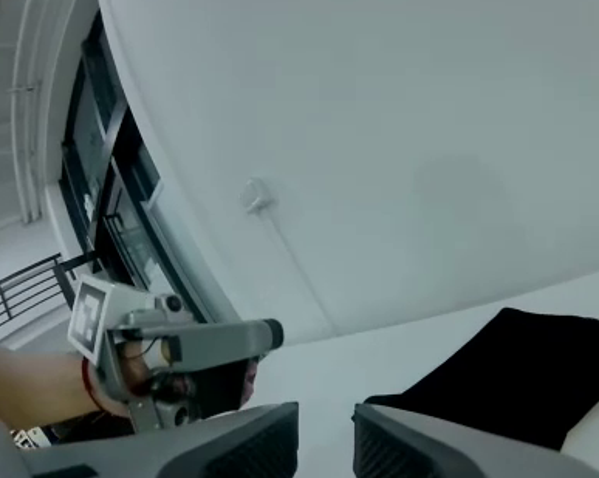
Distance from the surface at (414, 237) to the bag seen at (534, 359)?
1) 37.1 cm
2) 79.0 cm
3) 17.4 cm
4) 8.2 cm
1
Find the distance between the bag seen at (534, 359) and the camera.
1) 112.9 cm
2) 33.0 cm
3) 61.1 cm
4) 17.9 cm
4
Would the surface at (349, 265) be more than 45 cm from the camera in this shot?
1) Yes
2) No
1
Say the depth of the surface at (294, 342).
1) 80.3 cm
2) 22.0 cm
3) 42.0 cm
1
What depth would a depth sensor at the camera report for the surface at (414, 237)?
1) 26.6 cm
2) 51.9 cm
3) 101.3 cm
2
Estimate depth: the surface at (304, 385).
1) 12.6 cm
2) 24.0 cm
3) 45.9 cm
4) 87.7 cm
3
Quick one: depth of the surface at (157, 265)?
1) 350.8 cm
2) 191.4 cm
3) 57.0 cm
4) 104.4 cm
2
